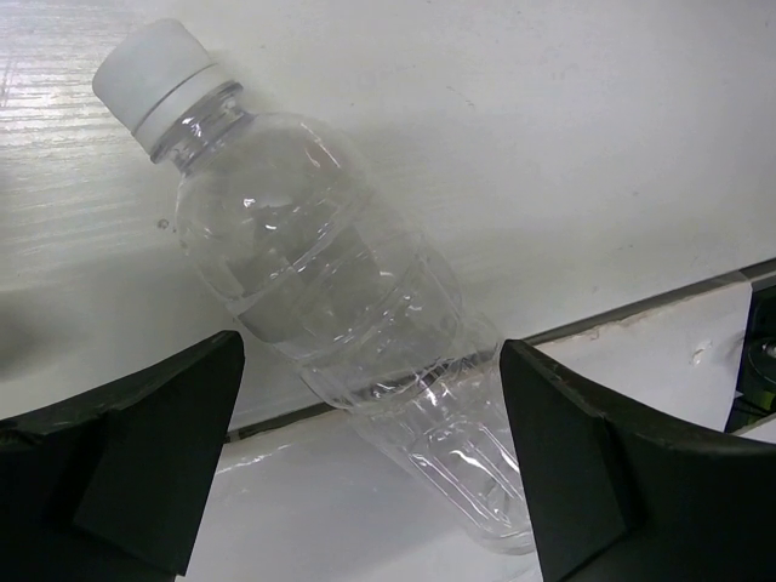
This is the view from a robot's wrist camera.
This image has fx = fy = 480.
1. Is the claw currently positioned right of the bottle? Answer yes or no.
yes
2. With the small white cap near (160,72) as the goal, is the required motion of the bottle to the left or to the right in the image?
left
3. For reaching the small white cap near (160,72), does the bottle go up or down in the picture?
up
